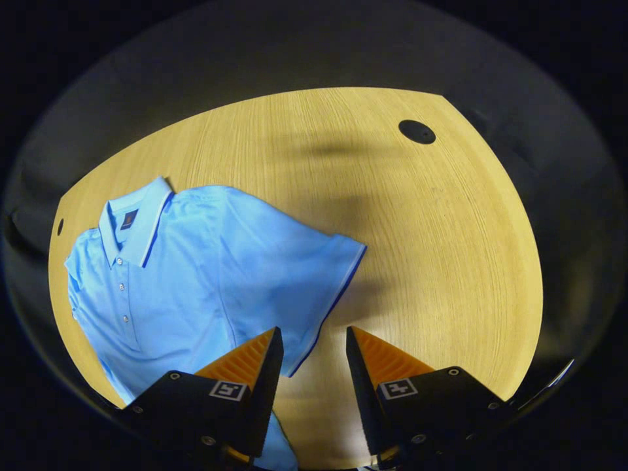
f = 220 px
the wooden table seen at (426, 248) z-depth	16.8 cm
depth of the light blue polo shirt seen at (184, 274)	17.4 cm
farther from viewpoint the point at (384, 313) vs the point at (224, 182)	The point at (224, 182)
